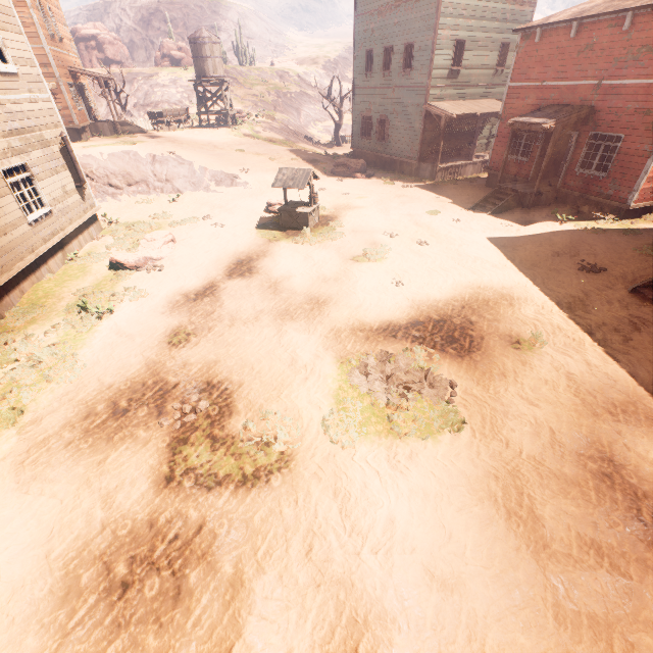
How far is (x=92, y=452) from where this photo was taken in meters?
5.71

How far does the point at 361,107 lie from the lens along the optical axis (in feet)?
81.3

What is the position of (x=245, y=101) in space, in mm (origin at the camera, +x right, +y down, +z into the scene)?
(-9627, -26701, 38750)

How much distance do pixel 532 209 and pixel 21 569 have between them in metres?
19.3

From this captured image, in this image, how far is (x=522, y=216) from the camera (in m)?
14.6

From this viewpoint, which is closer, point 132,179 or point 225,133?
point 132,179

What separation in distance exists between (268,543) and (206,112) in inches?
1335

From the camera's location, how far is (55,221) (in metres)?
11.6

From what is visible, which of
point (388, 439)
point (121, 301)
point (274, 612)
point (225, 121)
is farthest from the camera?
point (225, 121)

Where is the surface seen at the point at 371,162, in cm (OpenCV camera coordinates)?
(360, -1298, 2588)

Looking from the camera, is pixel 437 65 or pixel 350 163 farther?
pixel 350 163

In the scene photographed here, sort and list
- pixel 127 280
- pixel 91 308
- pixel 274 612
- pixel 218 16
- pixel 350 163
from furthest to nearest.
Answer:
1. pixel 218 16
2. pixel 350 163
3. pixel 127 280
4. pixel 91 308
5. pixel 274 612

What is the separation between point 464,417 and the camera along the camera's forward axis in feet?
19.7

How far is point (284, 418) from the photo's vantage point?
614 centimetres

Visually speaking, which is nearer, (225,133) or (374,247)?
(374,247)

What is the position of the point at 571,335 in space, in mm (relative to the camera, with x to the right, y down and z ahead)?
(5980, 211, 7957)

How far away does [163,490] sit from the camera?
513 cm

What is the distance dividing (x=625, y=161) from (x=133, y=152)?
24.5m

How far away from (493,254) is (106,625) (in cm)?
1323

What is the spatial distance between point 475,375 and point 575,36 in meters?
16.4

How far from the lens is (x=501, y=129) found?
17.7 meters

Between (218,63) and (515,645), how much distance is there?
36590mm

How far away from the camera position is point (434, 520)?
185 inches
